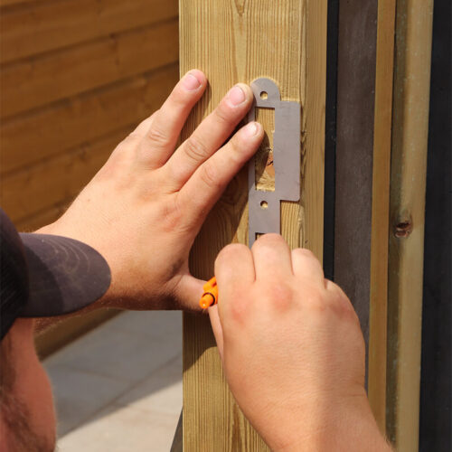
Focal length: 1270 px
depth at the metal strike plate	93.7 cm
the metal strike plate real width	3.5 cm
